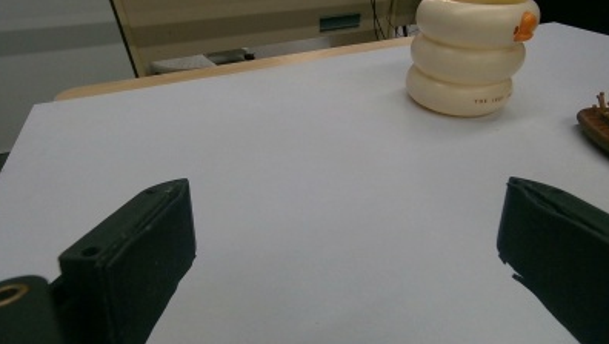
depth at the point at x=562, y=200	0.08 m
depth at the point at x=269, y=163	0.27 m
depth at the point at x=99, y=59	1.24 m
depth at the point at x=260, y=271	0.19 m
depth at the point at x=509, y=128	0.31 m
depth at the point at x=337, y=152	0.28 m
